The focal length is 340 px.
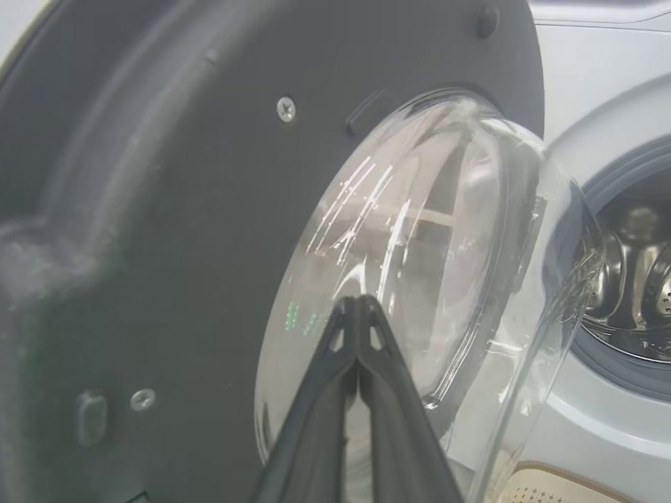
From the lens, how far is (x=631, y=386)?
1.358 ft

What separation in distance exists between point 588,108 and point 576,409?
0.40 meters

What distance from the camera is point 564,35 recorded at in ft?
1.09

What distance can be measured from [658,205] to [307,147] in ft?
2.23

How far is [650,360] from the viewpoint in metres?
0.42

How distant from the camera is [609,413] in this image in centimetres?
43.8

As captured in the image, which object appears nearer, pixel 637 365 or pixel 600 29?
pixel 600 29

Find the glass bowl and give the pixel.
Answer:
(451, 265)

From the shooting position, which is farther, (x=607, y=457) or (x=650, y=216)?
(x=650, y=216)

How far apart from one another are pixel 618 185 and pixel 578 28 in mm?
172

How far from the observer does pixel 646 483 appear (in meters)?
0.42

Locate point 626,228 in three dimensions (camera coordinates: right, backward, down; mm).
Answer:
(511, -566, -39)

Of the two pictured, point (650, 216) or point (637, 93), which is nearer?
point (637, 93)

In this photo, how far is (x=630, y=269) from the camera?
57.5 centimetres

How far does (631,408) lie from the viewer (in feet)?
1.39

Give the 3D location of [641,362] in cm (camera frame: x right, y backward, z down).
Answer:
(39.8, -41.8, 14.5)

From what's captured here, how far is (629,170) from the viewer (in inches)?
13.60

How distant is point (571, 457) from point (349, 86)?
601mm
